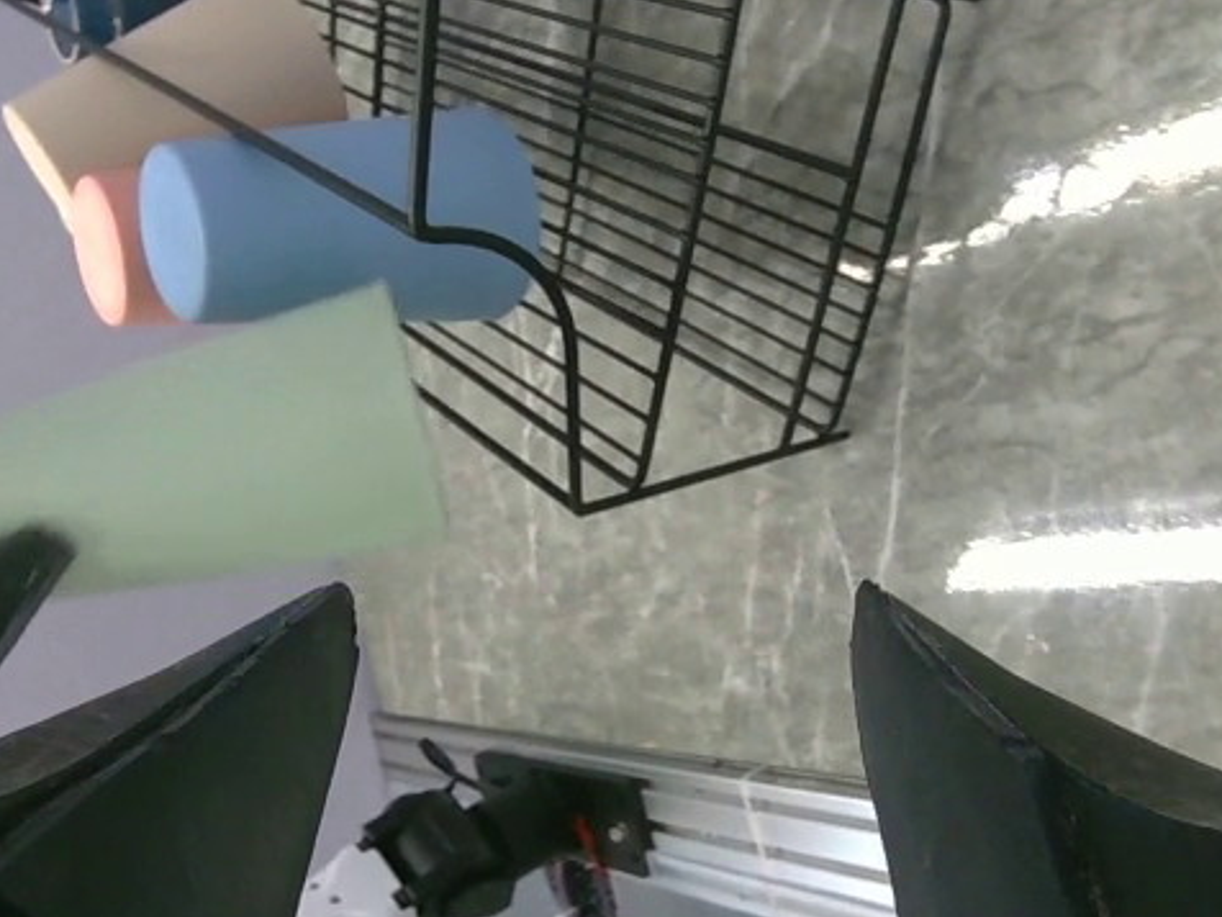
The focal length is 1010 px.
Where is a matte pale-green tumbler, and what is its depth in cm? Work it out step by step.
Pixel: (268, 445)
Edge pixels: (168, 354), (226, 573)
Size in pixels = √((226 - 168)² + (573 - 354)²) = 227 px
True size ≈ 6.8 cm
Depth = focal length · true size / size in pixels = 1010 · 6.8 / 227 = 30.3 cm
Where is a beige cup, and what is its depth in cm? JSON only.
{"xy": [240, 42], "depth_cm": 44.0}
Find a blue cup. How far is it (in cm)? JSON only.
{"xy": [245, 240], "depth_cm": 33.3}
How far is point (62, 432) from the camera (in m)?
0.289
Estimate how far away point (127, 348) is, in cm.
86.5
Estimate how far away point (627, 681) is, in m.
0.663
